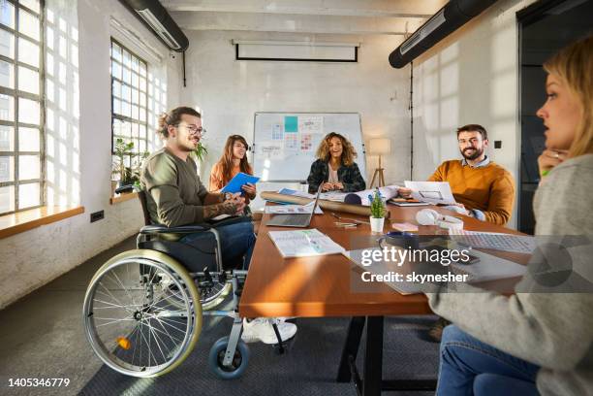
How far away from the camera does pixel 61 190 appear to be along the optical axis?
3453 mm

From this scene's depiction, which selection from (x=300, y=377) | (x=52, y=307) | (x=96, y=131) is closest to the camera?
(x=300, y=377)

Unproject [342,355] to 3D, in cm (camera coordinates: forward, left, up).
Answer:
(162, -21, -73)

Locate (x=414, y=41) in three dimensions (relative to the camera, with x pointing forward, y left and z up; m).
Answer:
(5.40, -1.82, 2.42)

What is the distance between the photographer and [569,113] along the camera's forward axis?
0.69 m

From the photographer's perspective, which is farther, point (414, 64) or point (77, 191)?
point (414, 64)

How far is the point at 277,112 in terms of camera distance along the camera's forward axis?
6562 millimetres

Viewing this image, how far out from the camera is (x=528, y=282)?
2.08 feet

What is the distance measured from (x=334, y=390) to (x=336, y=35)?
642 cm

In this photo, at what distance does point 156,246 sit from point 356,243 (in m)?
0.98

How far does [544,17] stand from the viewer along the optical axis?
3811 mm

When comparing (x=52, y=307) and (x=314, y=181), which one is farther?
(x=314, y=181)

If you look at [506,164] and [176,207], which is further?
[506,164]

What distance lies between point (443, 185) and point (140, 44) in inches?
191

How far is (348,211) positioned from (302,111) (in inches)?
194

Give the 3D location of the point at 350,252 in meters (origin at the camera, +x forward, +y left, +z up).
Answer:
(1.18, -0.18, -0.19)

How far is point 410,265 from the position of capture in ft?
3.34

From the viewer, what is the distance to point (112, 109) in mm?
4574

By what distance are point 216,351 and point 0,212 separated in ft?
8.07

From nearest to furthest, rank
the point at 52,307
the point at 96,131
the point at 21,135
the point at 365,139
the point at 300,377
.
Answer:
the point at 300,377
the point at 52,307
the point at 21,135
the point at 96,131
the point at 365,139

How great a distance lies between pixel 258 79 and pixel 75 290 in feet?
16.2

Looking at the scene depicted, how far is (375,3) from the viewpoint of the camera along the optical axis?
569 cm

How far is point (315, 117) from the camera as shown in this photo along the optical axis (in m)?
6.48
